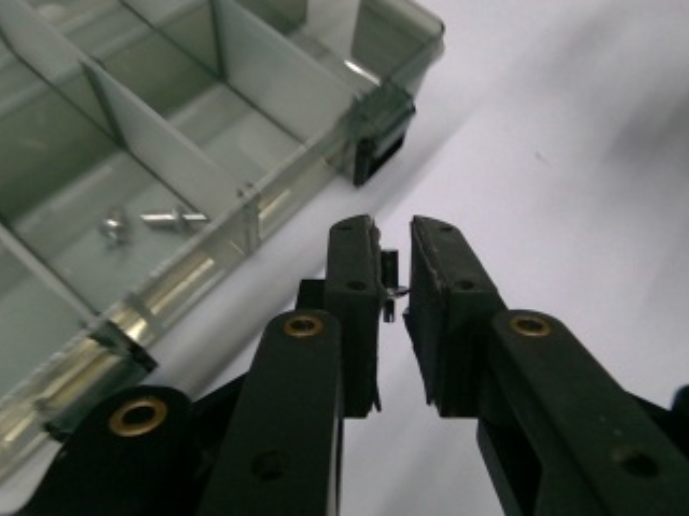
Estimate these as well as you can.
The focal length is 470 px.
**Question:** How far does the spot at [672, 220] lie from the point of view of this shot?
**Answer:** Roughly 19.4 centimeters from the viewpoint.

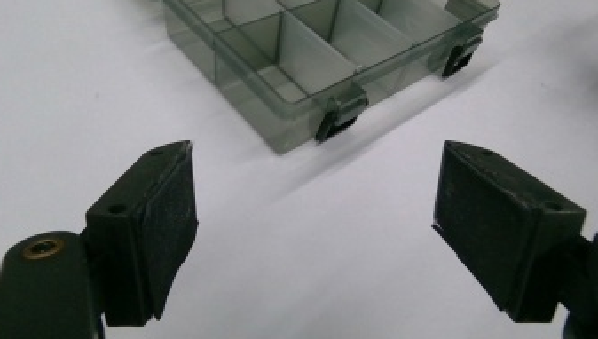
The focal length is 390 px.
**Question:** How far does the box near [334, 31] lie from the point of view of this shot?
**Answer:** Roughly 26.8 centimeters from the viewpoint.

